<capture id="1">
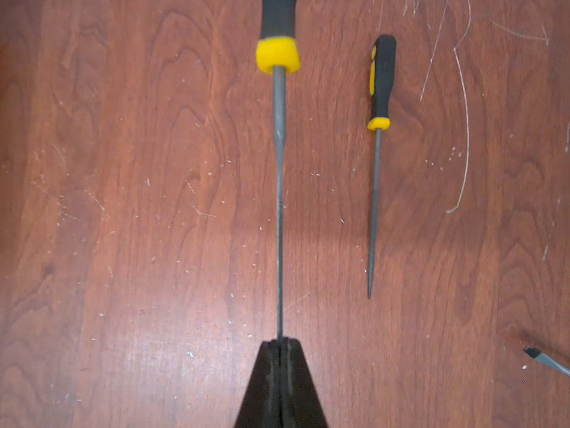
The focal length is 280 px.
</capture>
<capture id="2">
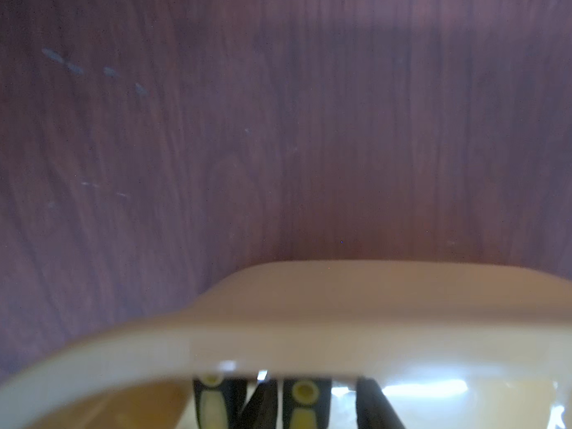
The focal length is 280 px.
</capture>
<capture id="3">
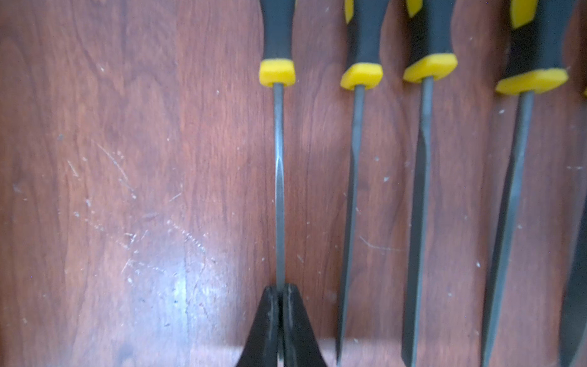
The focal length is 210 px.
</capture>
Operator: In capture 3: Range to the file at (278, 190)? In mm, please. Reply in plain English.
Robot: Looks like 83 millimetres.
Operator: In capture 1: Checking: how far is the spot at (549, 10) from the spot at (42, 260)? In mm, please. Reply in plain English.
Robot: Looks like 432 millimetres.
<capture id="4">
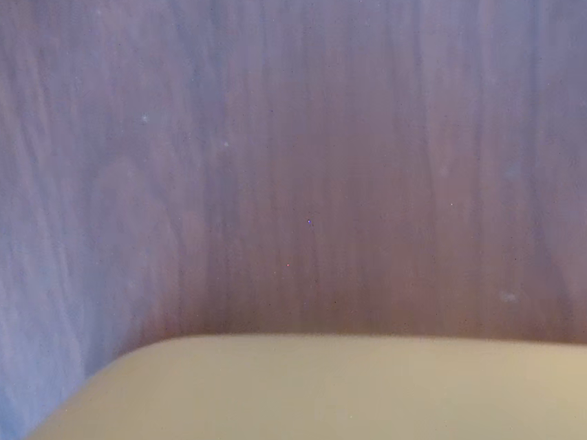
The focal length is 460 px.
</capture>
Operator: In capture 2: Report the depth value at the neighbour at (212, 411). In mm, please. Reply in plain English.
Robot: Close to 91 millimetres.
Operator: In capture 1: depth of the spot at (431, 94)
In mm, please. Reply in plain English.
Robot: The camera is 209 millimetres from the spot at (431, 94).
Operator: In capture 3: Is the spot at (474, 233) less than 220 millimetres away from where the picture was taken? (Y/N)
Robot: Y.
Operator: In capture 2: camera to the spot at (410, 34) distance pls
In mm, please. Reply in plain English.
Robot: 83 millimetres or so.
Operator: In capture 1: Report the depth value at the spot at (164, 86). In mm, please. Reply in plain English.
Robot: The depth is 214 millimetres.
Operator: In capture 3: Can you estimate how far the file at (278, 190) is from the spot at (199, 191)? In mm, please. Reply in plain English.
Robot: It comes to 37 millimetres.
